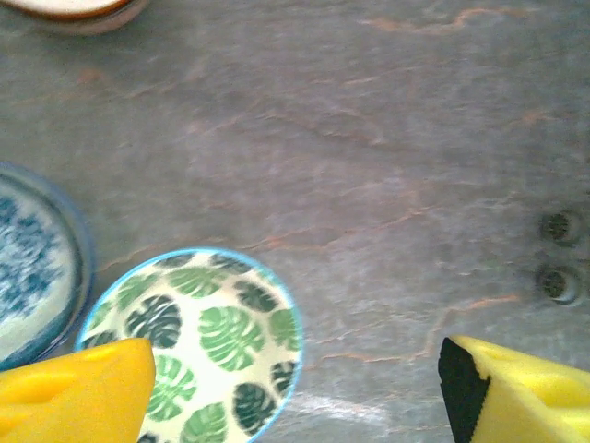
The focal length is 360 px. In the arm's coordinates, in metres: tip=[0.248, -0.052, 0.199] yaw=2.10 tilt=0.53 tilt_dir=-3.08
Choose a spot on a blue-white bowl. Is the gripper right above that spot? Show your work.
Blue-white bowl: at (32, 268)
Where the gripper would land: (242, 283)
Error right in the image ≈ -0.131 m
Error up in the image ≈ 0.012 m
Image right, in the arm's axes = (cos(yaw), sin(yaw)) = (cos(2.10), sin(2.10)) = (-0.505, 0.863)
Image up, in the arm's axes = (-sin(yaw), cos(yaw)) = (-0.863, -0.505)
Move = error right × image right + error up × image up = -0.131 × (-0.505, 0.863) + 0.012 × (-0.863, -0.505) = (0.056, -0.119) m
Goal = tip + move = (0.248, -0.052) + (0.056, -0.119) = (0.304, -0.171) m
Distance to move = √(0.056² + (-0.119)²) = 0.132 m
Lined up (within 0.02 m)? 0.132 ≥ 0.02, so no
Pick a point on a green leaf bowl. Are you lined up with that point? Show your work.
Green leaf bowl: at (198, 346)
Where the gripper would land: (242, 283)
Error right in the image ≈ -0.028 m
Error up in the image ≈ -0.044 m
Image right, in the arm's axes = (cos(yaw), sin(yaw)) = (cos(2.10), sin(2.10)) = (-0.505, 0.863)
Image up, in the arm's axes = (-sin(yaw), cos(yaw)) = (-0.863, -0.505)
Move = error right × image right + error up × image up = -0.028 × (-0.505, 0.863) + (-0.044) × (-0.863, -0.505) = (0.052, -0.002) m
Goal = tip + move = (0.248, -0.052) + (0.052, -0.002) = (0.300, -0.054) m
Distance to move = √(0.052² + (-0.002)²) = 0.052 m
Lined up (within 0.02 m)? 0.052 ≥ 0.02, so no
